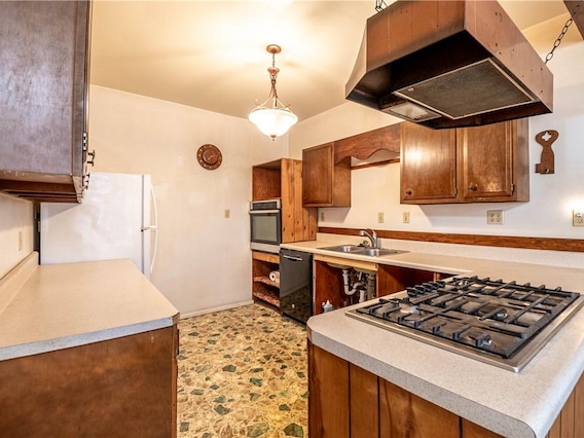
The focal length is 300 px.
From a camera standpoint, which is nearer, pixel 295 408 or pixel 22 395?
pixel 22 395

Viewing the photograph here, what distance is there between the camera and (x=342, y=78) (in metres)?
2.82

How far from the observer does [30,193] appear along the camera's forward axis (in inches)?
57.3

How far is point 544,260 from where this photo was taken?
198 centimetres

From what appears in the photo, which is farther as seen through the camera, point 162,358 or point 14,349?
point 162,358

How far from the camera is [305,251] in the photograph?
10.1ft

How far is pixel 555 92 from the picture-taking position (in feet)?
6.25

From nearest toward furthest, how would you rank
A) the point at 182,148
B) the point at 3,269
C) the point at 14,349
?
the point at 14,349
the point at 3,269
the point at 182,148

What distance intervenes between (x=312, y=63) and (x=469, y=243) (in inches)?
77.6

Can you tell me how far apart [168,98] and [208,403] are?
3001 mm

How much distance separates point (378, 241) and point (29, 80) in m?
2.78

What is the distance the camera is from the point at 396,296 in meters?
1.28

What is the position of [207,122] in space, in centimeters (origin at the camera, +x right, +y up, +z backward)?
(-103, 118, -375)

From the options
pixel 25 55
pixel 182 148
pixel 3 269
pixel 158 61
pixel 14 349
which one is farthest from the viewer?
pixel 182 148

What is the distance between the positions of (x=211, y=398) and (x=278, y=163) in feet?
8.73

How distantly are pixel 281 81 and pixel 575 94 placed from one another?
2237mm

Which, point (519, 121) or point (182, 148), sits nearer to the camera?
point (519, 121)

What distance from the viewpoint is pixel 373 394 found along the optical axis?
2.56 feet

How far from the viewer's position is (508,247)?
2.15 meters

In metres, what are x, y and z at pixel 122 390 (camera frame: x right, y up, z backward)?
(-0.57, -0.58, -1.05)

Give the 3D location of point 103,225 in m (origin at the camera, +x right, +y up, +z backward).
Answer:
(-1.47, -0.05, -2.43)

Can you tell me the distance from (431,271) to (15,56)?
2262mm

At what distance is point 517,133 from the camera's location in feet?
6.15
